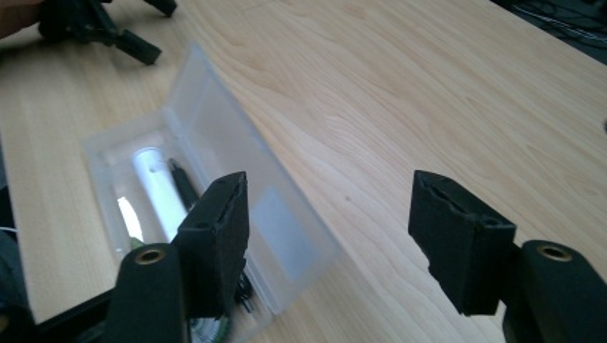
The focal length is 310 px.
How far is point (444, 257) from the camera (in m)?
0.08
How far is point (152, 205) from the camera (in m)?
0.25
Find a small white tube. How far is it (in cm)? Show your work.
Pixel: (155, 176)
Edge pixels: (149, 197), (175, 185)
Size in the image = √((175 − 149)² + (197 − 185)²) = 29 px
Actual size ≈ 2.2 cm
Distance from the camera = focal length × actual size ÷ size in the image = 310 × 2.2 ÷ 29 = 23.5 cm
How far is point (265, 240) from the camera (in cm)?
23.8
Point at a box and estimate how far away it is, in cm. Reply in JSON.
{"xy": [201, 130], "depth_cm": 29.2}
